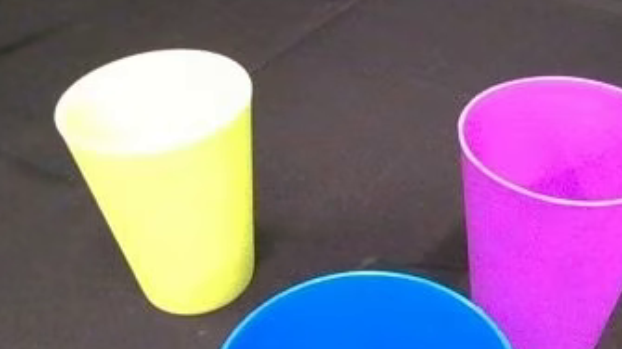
### Measure how far the yellow-green cup seen at column 155, row 125 and the purple cup seen at column 570, row 160 are from each other. Use inches.
5.9

### Please tell me how long the yellow-green cup seen at column 155, row 125 is. Use inches.
3.7

### What's the camera's distance to the purple cup seen at column 570, row 160 in inches?
9.8

### What's the distance from my viewpoint to the yellow-green cup seen at column 155, row 125 in inches?
10.7

### Is the yellow-green cup seen at column 155, row 125's width bigger than 1.2 inches?
Yes

